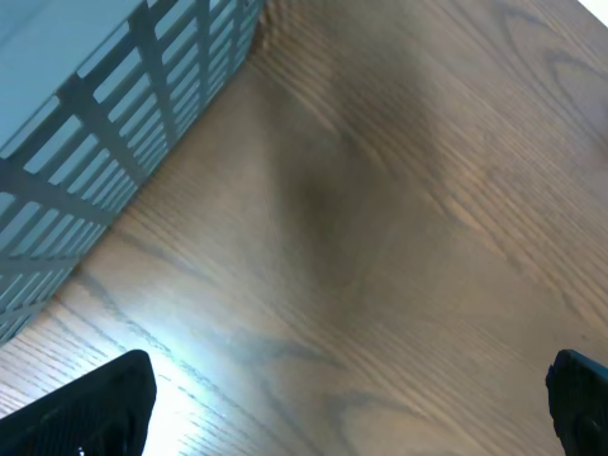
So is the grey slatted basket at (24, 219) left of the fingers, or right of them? Left
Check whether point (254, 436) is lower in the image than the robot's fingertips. Yes
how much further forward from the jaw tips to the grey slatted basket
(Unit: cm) 9.4 cm
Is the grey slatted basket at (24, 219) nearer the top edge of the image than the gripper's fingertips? Yes
